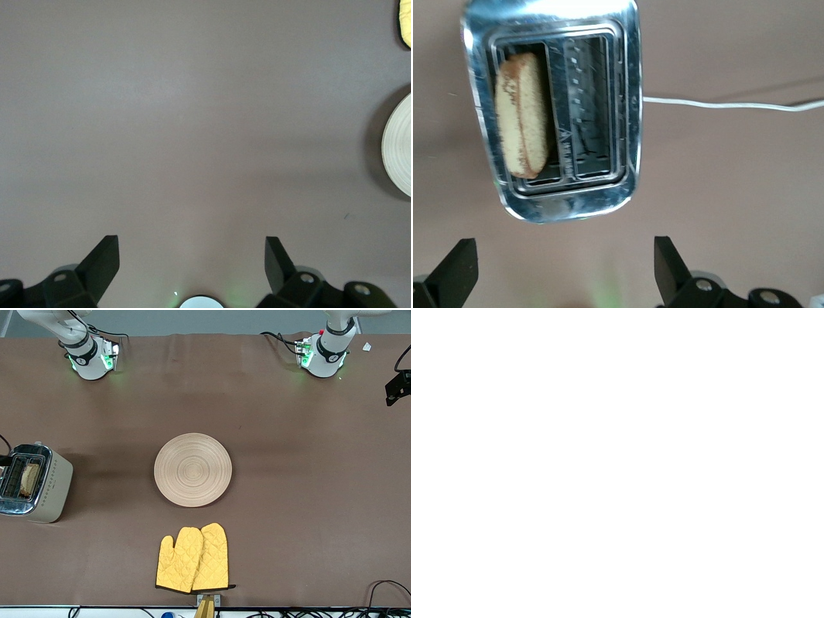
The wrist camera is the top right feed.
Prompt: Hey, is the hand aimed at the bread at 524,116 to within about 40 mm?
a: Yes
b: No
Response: b: No

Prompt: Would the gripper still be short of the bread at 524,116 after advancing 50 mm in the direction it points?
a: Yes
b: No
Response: a: Yes

